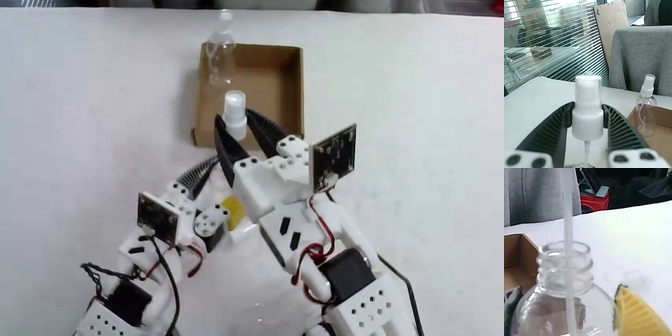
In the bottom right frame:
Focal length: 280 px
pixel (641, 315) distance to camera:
108 millimetres
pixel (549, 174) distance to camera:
572 millimetres
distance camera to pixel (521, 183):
552 millimetres
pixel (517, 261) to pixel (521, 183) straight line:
182 millimetres
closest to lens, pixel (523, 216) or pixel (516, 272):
pixel (516, 272)
